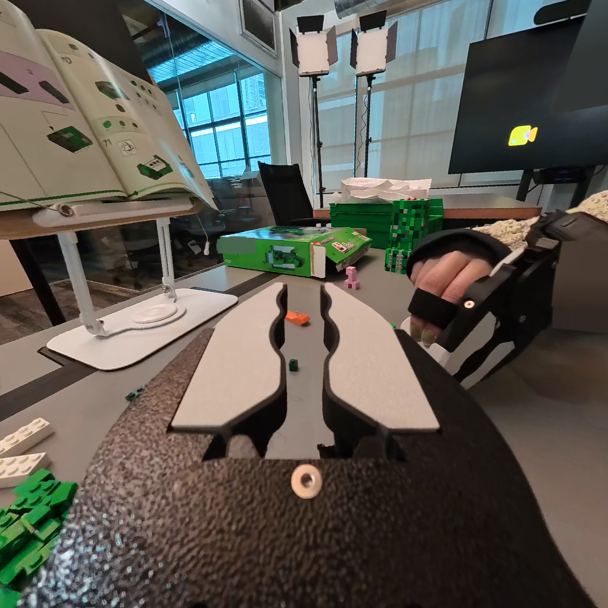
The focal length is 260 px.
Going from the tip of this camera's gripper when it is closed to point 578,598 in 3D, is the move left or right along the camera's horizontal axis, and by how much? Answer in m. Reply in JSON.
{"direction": "right", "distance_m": 0.043}

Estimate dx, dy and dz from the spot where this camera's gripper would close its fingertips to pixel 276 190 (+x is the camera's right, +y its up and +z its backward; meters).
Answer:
(-0.164, 0.663, -1.361)

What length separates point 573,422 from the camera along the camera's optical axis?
19.7 centimetres

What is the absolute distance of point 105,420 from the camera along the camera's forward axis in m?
0.220

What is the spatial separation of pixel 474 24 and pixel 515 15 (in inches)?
15.20

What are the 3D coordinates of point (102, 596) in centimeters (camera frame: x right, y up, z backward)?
(-2.9, -4.2, -3.7)

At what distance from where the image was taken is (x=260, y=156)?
4.628 metres

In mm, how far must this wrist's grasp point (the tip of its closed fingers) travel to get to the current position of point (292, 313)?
234

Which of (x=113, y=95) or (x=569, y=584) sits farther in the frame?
(x=113, y=95)

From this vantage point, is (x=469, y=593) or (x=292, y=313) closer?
(x=469, y=593)

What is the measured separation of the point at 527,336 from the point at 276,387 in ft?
0.768

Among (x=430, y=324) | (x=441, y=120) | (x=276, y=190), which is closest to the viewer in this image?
(x=430, y=324)

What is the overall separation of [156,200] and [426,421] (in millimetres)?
397

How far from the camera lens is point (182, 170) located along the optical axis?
0.376 metres

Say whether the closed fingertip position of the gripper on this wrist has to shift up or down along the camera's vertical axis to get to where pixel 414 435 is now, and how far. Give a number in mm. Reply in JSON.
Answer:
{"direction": "down", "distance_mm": 41}

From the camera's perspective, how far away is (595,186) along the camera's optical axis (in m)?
2.850

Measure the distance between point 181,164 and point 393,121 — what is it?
14.461ft

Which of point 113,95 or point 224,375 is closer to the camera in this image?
point 224,375

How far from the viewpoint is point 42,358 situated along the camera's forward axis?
31.3 cm

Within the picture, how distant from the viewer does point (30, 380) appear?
0.275m

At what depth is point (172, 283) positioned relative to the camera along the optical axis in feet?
1.484

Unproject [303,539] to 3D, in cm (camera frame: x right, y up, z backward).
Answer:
(0.0, -3.9, -4.2)

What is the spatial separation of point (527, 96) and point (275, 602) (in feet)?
10.589

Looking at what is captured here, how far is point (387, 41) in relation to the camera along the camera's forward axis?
1727mm

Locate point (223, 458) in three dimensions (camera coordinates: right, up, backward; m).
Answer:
(-0.020, -0.039, -0.064)

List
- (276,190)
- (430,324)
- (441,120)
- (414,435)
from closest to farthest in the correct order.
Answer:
(414,435) → (430,324) → (276,190) → (441,120)

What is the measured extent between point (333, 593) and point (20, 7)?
48.5 centimetres
